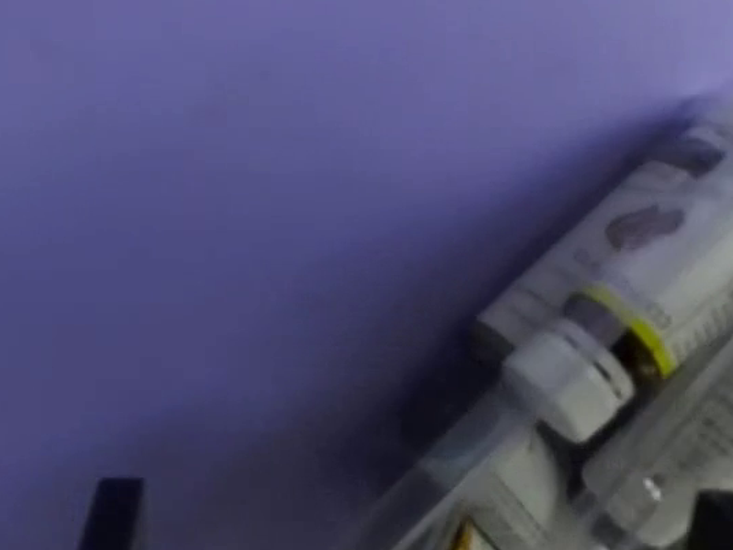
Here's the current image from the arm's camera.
Edge to edge, how wide is the white cap at pixel (564, 375) in inches?
=> 0.8 in.
For this image, determine the depth of the white cap at pixel (564, 375). [inches]
=> 7.3 in.
